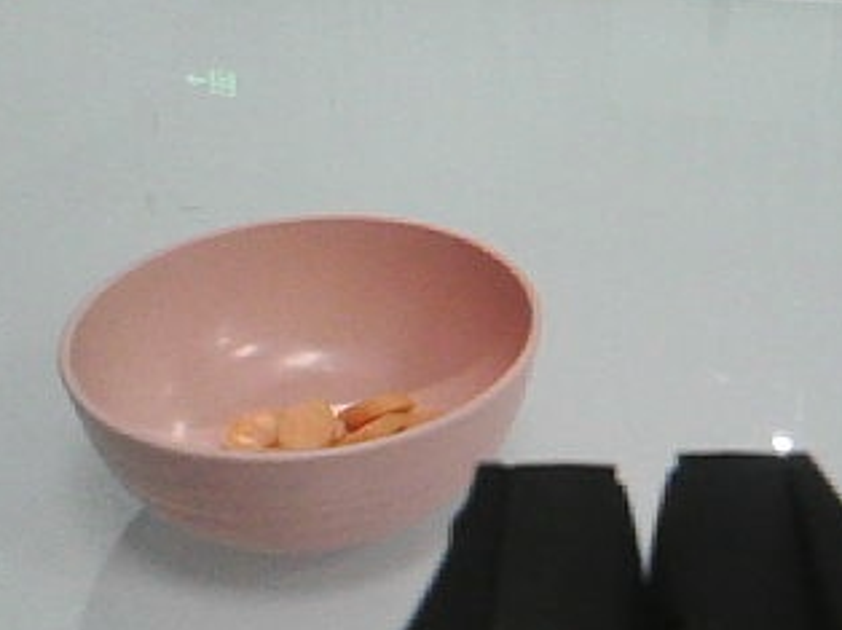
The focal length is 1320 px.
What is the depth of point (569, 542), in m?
0.102
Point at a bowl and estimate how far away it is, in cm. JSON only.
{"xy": [339, 309], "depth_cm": 44.2}
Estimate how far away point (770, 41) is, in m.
0.812
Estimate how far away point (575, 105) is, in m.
0.702
